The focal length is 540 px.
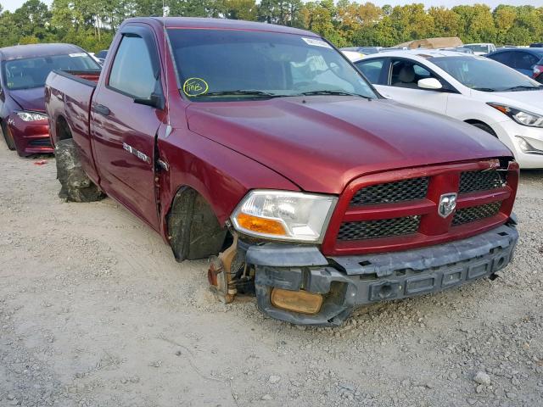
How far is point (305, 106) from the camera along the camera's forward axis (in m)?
3.49

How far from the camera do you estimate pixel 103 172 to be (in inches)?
188

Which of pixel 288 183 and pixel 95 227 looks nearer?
pixel 288 183

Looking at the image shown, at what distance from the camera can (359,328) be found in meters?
3.26

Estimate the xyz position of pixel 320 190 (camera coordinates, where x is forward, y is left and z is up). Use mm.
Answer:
(2664, -239, 64)

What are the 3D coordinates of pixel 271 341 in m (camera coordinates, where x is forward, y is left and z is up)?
(3.14, 0.00, -0.80)

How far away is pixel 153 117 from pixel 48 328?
4.92ft

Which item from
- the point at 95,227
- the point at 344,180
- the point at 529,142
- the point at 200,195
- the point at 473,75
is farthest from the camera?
the point at 473,75

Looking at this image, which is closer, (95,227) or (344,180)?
(344,180)

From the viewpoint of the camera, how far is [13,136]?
827 cm

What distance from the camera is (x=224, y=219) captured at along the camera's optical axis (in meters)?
2.91

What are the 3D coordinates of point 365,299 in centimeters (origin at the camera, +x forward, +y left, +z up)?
(277, -48, -49)

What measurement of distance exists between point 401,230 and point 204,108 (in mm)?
1423

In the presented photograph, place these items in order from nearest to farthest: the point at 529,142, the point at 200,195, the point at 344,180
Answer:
the point at 344,180
the point at 200,195
the point at 529,142

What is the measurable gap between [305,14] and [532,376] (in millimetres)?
73410

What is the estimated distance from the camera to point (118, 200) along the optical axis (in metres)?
4.65

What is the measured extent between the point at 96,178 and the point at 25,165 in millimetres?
3510

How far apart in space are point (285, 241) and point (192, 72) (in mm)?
1582

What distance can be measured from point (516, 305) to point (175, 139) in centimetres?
244

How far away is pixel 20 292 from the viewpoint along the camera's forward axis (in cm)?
376

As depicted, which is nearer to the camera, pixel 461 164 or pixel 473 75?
pixel 461 164

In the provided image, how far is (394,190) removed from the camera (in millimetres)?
2828

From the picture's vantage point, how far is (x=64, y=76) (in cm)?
580
